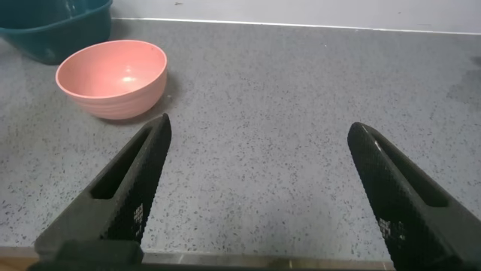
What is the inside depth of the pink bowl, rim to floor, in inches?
2.4 inches.

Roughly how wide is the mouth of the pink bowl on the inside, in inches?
5.9 inches.

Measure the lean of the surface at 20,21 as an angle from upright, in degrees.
16 degrees.

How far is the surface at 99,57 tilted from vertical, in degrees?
19 degrees.

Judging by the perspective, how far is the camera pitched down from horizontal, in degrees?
45 degrees.

